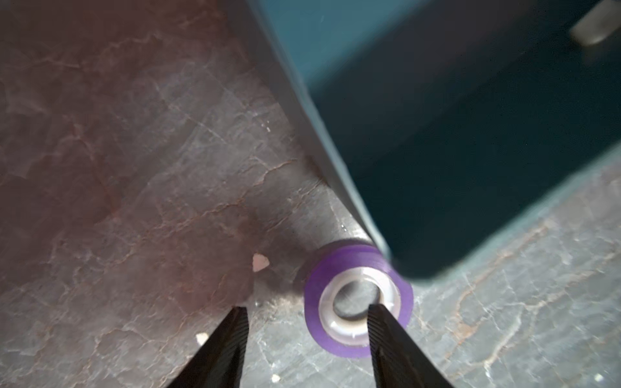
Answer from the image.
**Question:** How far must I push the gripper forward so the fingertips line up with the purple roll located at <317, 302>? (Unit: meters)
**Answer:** 0.007 m

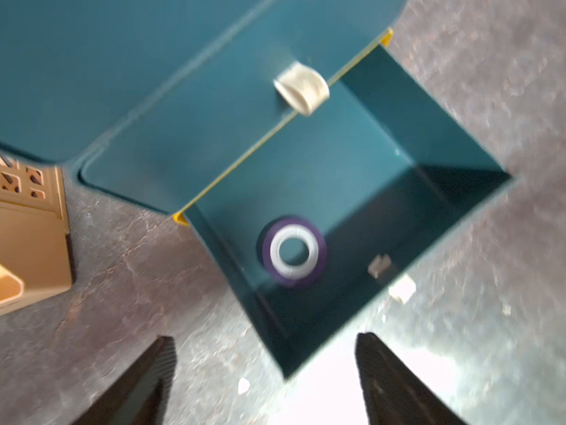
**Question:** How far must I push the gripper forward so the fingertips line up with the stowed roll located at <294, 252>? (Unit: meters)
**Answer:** 0.108 m

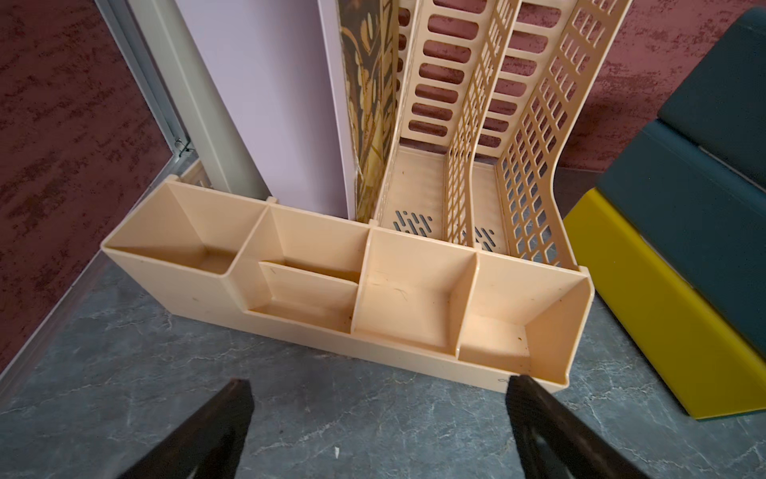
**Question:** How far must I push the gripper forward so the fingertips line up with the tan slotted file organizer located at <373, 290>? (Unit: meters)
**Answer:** 0.130 m

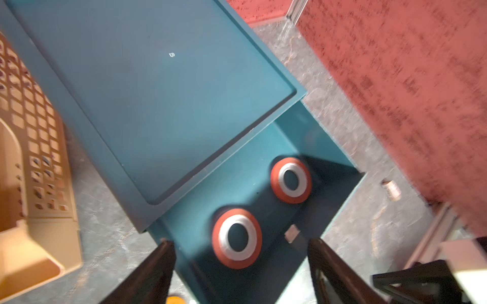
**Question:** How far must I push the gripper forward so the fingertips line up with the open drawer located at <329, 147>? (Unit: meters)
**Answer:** 0.110 m

